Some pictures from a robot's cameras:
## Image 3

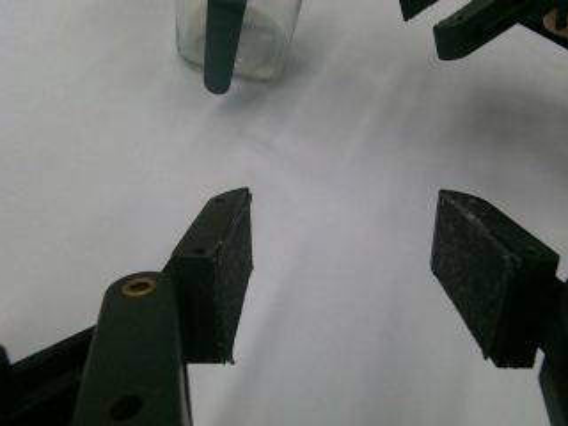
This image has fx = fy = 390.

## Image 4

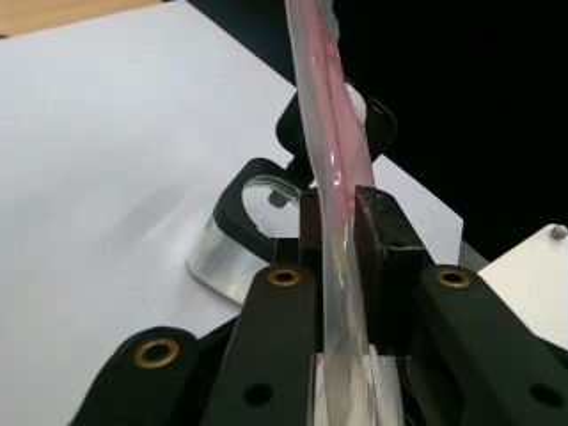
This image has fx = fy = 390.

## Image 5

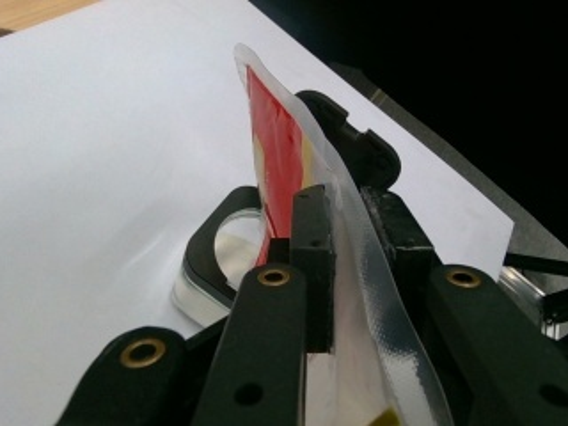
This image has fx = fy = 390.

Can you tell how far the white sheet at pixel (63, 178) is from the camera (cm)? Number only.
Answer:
29.7
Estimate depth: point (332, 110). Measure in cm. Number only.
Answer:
19.9
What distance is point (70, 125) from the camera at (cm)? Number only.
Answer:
31.8
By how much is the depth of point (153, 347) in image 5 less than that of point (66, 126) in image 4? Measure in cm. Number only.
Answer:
26.1
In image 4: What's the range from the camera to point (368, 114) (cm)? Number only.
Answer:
25.4
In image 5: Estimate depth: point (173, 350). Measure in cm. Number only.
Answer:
6.2
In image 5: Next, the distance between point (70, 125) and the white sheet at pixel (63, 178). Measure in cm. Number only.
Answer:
5.0
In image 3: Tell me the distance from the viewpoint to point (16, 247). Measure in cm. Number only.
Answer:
18.1
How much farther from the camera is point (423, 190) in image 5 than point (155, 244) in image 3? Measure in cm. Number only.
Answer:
23.4
